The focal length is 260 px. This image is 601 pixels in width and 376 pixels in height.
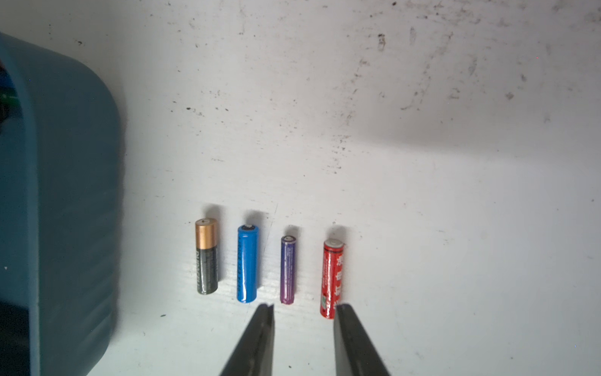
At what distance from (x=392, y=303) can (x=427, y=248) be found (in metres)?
0.043

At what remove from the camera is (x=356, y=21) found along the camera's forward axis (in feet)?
0.477

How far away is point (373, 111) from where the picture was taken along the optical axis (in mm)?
155

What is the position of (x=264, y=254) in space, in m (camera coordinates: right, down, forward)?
(-0.025, 0.043, 0.182)

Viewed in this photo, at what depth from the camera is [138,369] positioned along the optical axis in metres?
0.216

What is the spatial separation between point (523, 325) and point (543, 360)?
28 millimetres

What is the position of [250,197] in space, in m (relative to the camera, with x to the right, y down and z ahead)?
(-0.034, 0.006, 0.174)

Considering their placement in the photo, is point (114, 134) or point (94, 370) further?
point (94, 370)

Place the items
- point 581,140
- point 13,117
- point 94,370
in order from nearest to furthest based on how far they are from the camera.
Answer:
1. point 581,140
2. point 13,117
3. point 94,370

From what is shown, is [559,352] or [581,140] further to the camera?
[559,352]

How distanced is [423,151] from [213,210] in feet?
0.466

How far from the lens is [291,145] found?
0.539ft

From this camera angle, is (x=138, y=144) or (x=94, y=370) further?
(x=94, y=370)

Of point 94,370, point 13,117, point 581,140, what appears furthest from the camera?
point 94,370

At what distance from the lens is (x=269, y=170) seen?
169 mm

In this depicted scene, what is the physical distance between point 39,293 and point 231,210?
0.102 meters

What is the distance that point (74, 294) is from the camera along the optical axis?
15.4 cm

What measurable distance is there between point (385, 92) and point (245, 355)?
0.465 feet

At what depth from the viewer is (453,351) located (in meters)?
0.184

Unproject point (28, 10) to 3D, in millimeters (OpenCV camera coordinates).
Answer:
(-181, -110, 161)

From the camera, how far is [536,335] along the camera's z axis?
0.176 metres

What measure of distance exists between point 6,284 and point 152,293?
0.126 meters

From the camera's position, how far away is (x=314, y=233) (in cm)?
17.5
